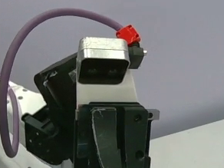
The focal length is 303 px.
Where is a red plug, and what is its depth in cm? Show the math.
Location: (129, 33)
Edge pixels: (123, 27), (132, 45)
Size in pixels = √((132 - 123)² + (45 - 27)²) = 20 px
Physical size ≈ 1.7 cm
Distance = focal length · physical size / size in pixels = 303 · 1.7 / 20 = 25.8 cm
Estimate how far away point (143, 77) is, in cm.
77.7
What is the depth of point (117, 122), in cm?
25.0
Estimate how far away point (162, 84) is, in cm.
79.7
